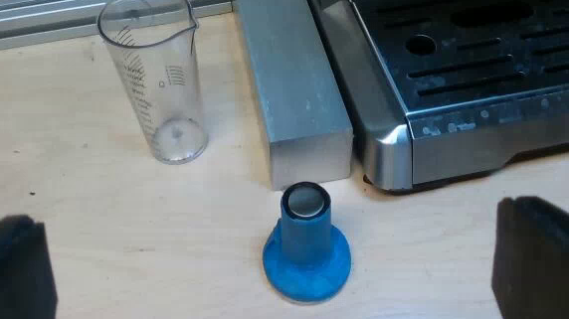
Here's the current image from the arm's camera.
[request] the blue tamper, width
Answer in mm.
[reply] 47 millimeters
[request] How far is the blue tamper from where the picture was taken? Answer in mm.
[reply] 327 millimeters
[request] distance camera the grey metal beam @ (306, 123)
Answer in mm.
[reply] 360 millimeters
